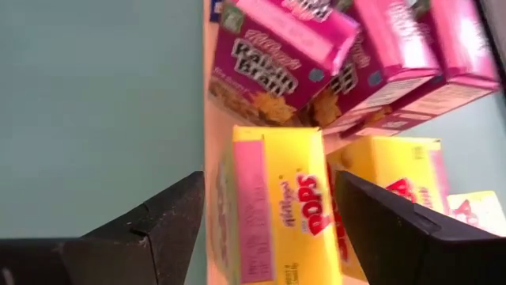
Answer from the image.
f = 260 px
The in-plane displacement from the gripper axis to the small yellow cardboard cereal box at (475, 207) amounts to 9.1 inches right and 4.1 inches down.
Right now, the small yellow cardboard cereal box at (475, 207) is 11.4 inches from the gripper tips.
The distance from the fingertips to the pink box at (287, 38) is 3.0 inches.
